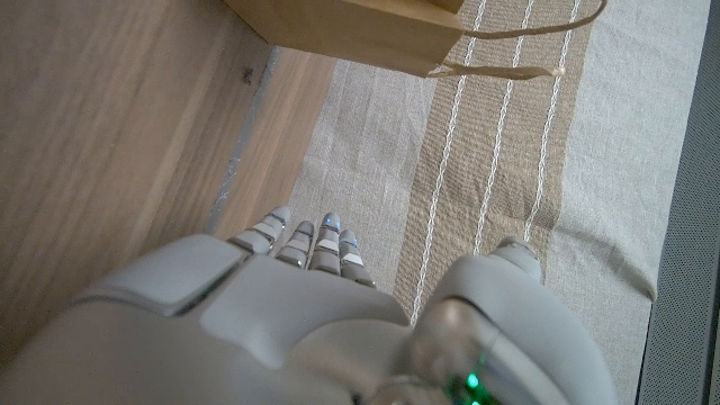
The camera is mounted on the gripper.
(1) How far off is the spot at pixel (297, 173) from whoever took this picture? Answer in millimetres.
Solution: 500 millimetres
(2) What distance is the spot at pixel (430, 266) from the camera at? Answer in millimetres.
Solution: 520 millimetres
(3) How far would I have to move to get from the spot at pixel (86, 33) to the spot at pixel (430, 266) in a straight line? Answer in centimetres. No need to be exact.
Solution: 52 centimetres
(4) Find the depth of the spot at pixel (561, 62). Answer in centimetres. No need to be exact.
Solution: 58 centimetres
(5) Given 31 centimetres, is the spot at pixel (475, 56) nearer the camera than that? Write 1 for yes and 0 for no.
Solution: 0
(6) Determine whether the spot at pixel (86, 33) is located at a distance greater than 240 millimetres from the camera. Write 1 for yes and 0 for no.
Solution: 0
